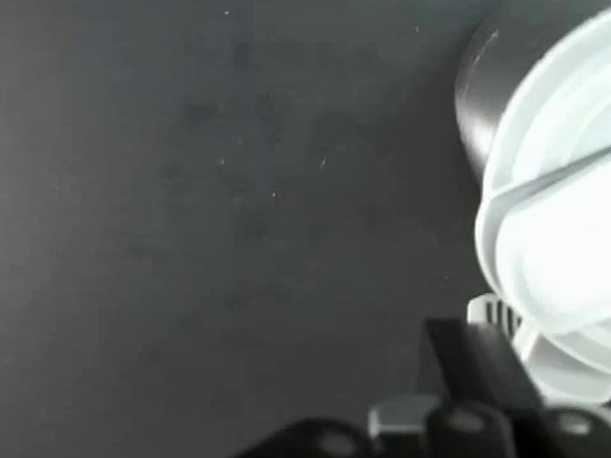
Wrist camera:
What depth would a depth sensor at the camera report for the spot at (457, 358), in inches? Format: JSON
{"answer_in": 6.0}

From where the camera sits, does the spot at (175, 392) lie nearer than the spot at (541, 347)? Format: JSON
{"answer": false}

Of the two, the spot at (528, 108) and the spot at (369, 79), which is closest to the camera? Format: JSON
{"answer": "spot at (528, 108)"}

